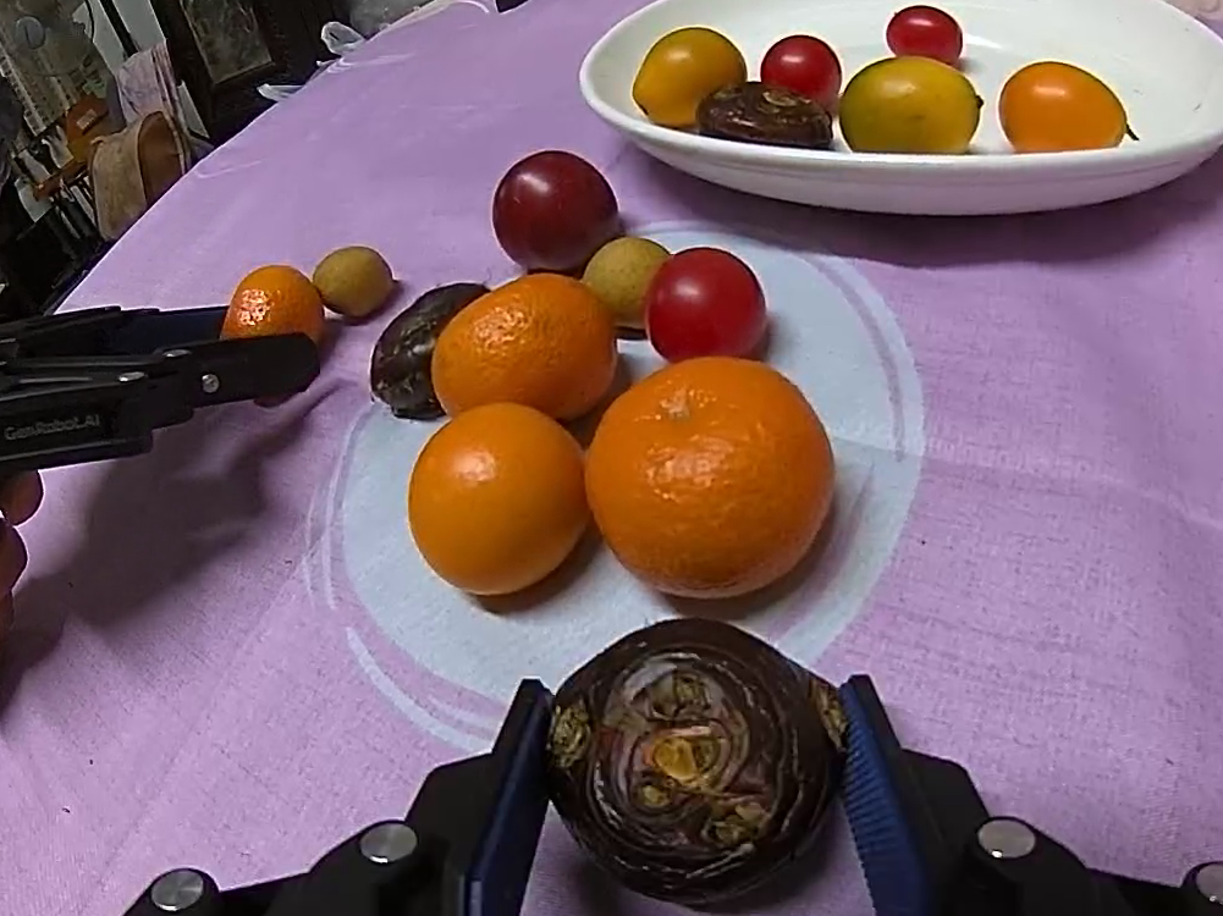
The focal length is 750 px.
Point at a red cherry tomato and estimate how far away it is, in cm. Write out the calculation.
Position in the image: (708, 303)
Edge pixels: (645, 307), (763, 298)
Size in pixels = sqrt((763 - 645)^2 + (307 - 298)^2) = 118 px
Physical size: about 2.8 cm
Distance from the camera = focal length * physical size / size in pixels = 750 * 2.8 / 118 = 17.8 cm
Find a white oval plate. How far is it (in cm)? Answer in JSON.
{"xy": [1183, 88], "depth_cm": 21.2}
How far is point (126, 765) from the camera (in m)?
0.147
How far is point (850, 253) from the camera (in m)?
0.200
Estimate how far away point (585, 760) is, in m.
0.101
